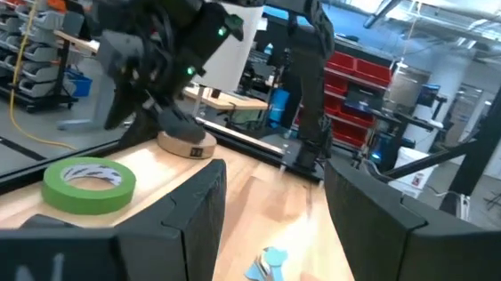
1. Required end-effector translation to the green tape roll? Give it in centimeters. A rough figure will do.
24 cm left, 16 cm down and 21 cm forward in the hand's frame.
